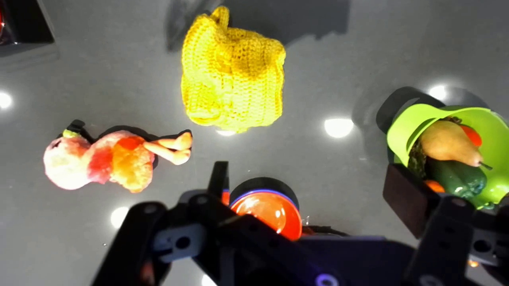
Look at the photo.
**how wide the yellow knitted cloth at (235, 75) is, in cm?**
about 15.9 cm

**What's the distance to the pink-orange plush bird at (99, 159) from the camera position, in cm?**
about 44.2 cm

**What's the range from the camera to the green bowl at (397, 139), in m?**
about 0.444 m

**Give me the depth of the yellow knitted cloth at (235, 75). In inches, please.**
about 17.1 in

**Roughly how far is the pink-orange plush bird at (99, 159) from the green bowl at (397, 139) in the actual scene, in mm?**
about 453 mm

